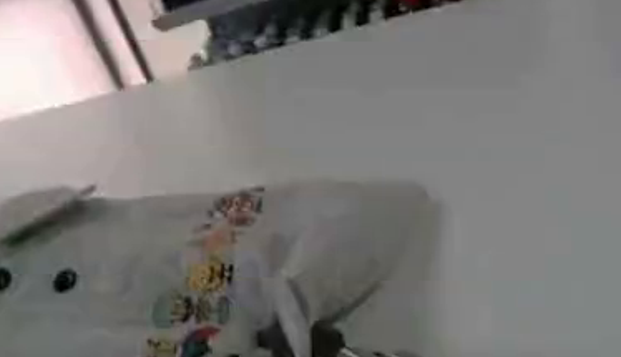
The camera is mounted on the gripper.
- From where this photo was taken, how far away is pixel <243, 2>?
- ~1.33 m
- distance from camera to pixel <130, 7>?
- ~2.07 m
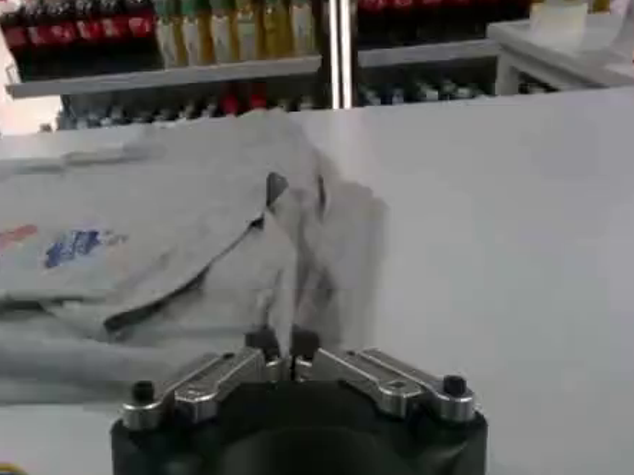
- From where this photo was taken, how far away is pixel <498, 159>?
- ~0.43 m
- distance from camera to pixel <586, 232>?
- ~0.32 m
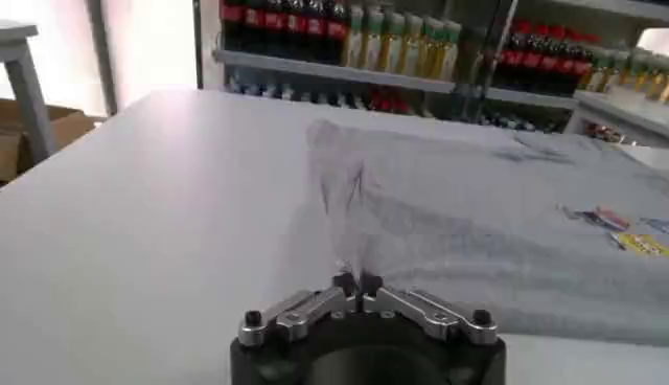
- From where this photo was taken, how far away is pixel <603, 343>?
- ~0.22 m
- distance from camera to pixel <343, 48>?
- ~1.24 m
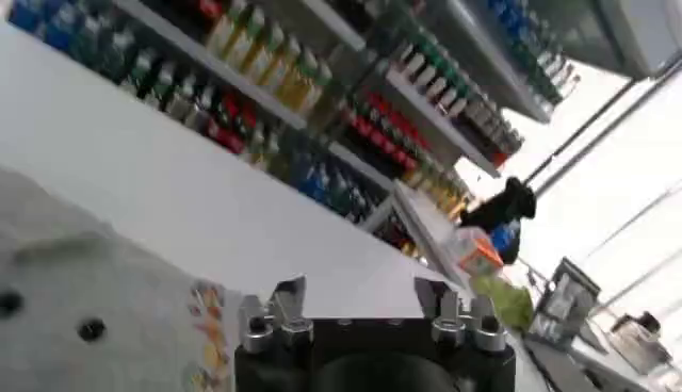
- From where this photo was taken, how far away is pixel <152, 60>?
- ~1.16 m
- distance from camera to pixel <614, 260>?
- ~2.60 m
